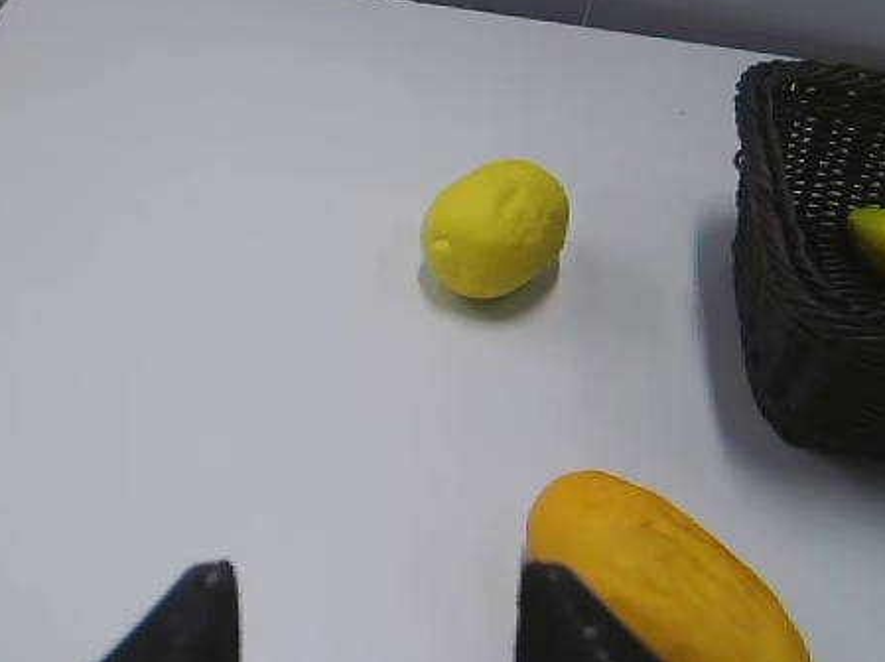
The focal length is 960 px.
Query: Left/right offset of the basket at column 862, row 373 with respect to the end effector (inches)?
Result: 7.5 in right.
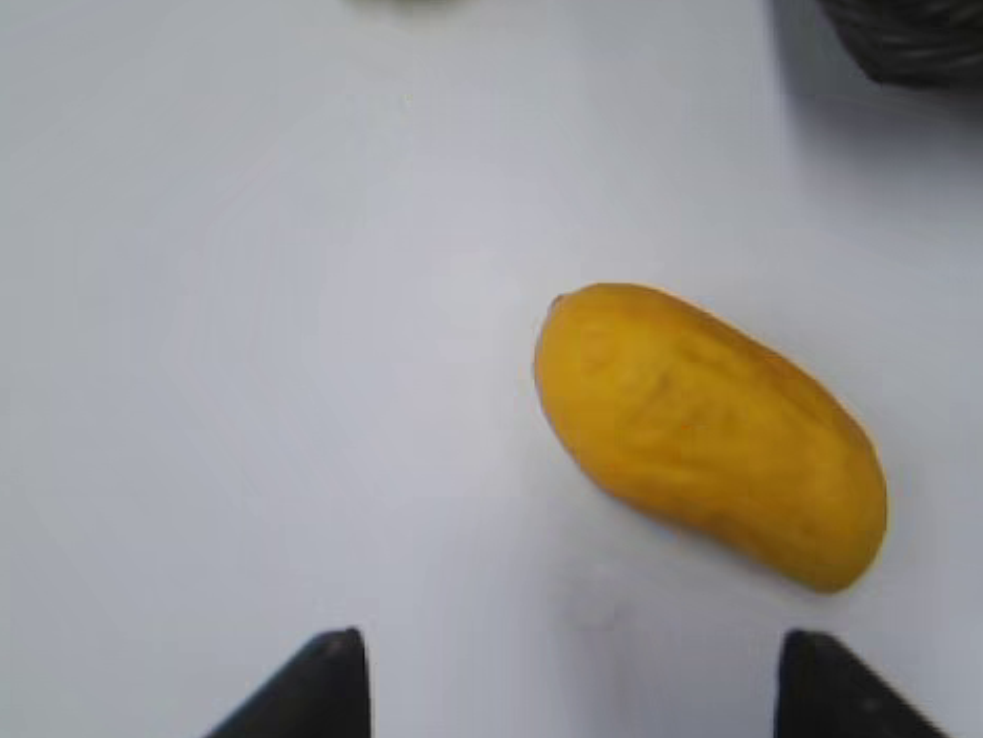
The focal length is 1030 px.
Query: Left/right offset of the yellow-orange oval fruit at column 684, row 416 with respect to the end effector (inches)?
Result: 1.4 in right.
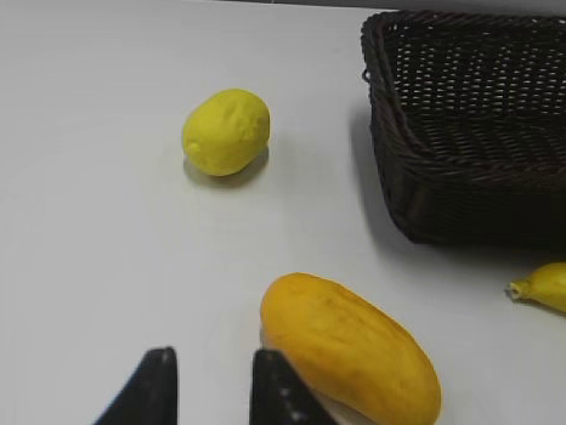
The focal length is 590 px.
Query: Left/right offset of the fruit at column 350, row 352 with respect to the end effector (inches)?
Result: 3.1 in right.
